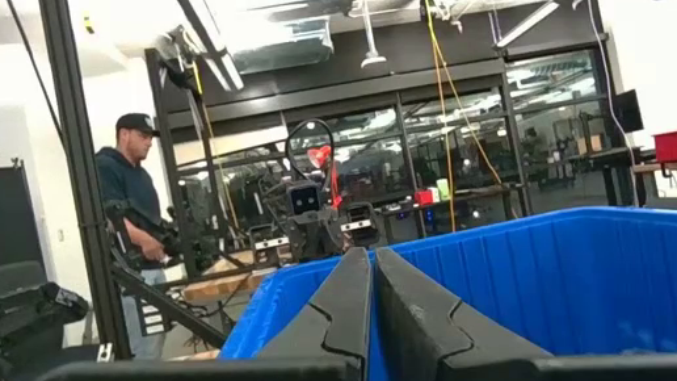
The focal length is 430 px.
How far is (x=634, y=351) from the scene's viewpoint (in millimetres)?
515

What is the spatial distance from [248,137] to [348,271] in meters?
5.408

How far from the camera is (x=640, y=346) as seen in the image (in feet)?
1.649

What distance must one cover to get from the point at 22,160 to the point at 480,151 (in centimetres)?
483.3

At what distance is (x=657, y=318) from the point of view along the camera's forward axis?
0.467 m

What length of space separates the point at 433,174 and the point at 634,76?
2.598 meters

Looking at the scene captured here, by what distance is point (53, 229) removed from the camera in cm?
364.4

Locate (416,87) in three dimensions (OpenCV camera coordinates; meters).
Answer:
(0.978, -1.296, 5.422)

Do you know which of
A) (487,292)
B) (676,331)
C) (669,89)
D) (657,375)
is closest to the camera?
(657,375)

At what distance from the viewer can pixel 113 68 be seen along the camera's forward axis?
13.531 feet

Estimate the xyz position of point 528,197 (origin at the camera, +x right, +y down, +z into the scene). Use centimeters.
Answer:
(236.7, 9.1, 535.9)

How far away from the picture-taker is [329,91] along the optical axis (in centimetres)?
536.4

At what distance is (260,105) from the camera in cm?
530.9

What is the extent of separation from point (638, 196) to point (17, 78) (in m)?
5.949

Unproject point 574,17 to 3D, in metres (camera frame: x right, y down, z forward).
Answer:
(2.962, -2.172, 5.390)

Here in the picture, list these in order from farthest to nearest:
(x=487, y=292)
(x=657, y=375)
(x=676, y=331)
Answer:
(x=487, y=292), (x=676, y=331), (x=657, y=375)

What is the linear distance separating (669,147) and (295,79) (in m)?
3.867

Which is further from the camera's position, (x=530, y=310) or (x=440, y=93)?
(x=440, y=93)

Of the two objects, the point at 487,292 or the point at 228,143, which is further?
the point at 228,143

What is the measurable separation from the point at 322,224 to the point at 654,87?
5.837 metres

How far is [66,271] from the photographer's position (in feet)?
11.952

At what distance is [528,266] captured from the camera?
57.5cm

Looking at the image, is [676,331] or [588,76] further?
[588,76]
